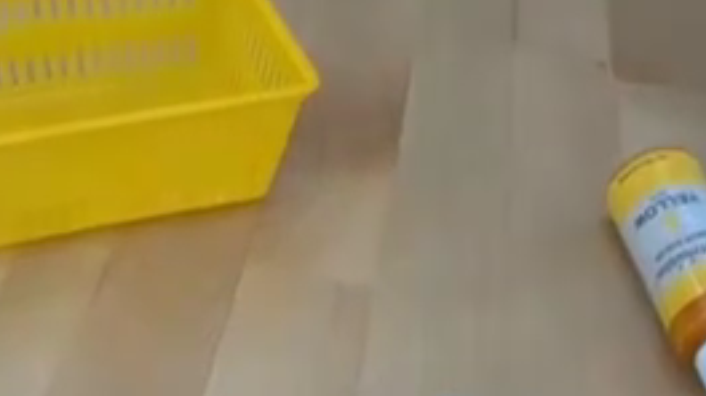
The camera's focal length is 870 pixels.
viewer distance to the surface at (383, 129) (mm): 379
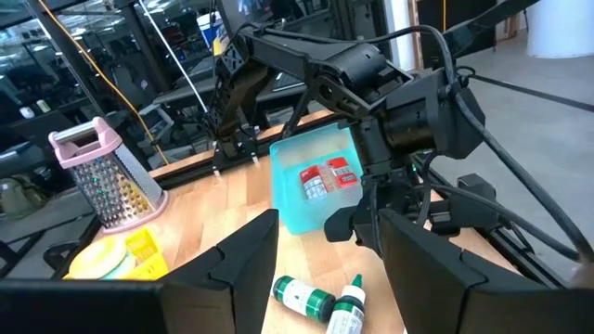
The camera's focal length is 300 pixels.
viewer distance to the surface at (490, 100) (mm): 2361
